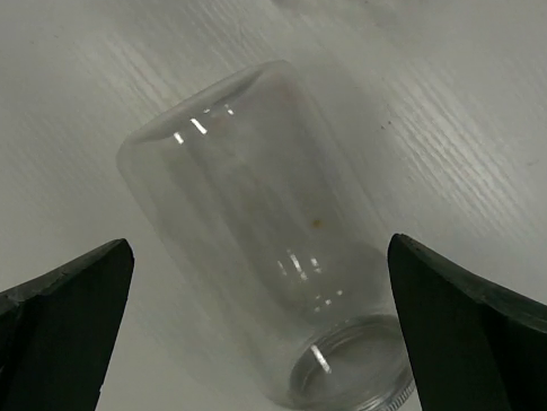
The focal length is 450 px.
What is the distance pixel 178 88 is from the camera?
0.194 m

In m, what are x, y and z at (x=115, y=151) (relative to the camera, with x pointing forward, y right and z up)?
(0.206, -0.073, 0.025)

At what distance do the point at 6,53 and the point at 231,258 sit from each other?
0.139m

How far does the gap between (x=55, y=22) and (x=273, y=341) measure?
18.0cm

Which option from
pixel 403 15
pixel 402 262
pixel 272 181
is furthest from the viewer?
pixel 272 181

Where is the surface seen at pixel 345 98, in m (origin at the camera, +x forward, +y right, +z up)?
(0.188, 0.031, 0.045)

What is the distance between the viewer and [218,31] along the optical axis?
185 millimetres

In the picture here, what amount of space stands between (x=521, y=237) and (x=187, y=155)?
154 mm

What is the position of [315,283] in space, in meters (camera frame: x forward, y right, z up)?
(0.214, 0.020, -0.037)

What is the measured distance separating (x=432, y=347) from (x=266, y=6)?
5.62 inches

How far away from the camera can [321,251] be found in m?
0.209

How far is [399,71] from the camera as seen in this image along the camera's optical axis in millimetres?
182

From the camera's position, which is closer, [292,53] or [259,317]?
[292,53]

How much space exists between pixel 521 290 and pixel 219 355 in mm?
149

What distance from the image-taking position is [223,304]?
0.223m

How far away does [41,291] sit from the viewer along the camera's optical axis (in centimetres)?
9.7

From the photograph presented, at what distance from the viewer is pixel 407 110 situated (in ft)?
0.611

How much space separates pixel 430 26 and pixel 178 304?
0.172 m

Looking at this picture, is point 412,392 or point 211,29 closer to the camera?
point 211,29

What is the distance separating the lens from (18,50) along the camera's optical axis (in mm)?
197

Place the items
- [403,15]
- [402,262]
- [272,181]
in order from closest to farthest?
[402,262] < [403,15] < [272,181]

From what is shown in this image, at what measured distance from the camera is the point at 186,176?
0.206m

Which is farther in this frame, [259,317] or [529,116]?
[259,317]
